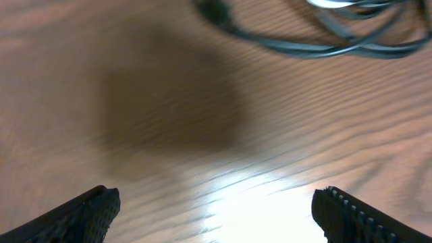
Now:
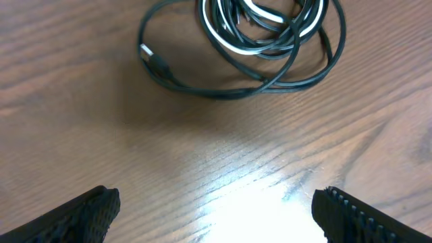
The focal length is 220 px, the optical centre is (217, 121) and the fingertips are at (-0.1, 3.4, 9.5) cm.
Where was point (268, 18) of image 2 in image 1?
out of view
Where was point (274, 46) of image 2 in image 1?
[364, 2]
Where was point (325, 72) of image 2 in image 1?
[424, 43]
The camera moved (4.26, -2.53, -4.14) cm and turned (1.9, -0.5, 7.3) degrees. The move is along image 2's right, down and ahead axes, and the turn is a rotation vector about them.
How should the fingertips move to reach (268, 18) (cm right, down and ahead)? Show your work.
Match in image 1: out of view, so can't triangulate
Depth ≈ 20.1 cm
Right of the camera = (x - centre x) × depth / focal length = (268 - 217) × 20.1 / 220 = 4.7 cm
Down from the camera = (y - centre y) × depth / focal length = (18 - 121) × 20.1 / 220 = -9.4 cm
From the fingertips = (right, down, depth) - fingertips = (4.7, -9.4, 20.1) - (-0.1, 3.4, 9.5) = (4.8, -12.8, 10.6) cm
Between the fingers? no
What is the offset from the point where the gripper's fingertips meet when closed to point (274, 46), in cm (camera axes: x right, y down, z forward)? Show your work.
Match in image 1: (364, 2)
Lens distortion: small
Without the rotation = (364, 2) rotated by (-1.9, 0.5, -7.3) degrees = (348, -7)
Disparity in x = 348 - 274 = 74 px
Pixels from centre = 348 - 217 = 131 px
Depth = (focal length × move right - pixels from centre × move ahead) / disparity = (220 × 4.26 - 131 × (-4.14)) / 74 = (937.2 - (-542.34)) / 74 = 1479.54 / 74 = 20.0 cm
Right of the camera = (x - centre x) × depth / focal length = (274 - 217) × 20.0 / 220 = 5.2 cm
Down from the camera = (y - centre y) × depth / focal length = (46 - 121) × 20.0 / 220 = -6.8 cm
From the fingertips = (right, down, depth) - fingertips = (5.2, -6.8, 20.0) - (-0.1, 3.4, 9.5) = (5.3, -10.2, 10.5) cm
Between the fingers? no
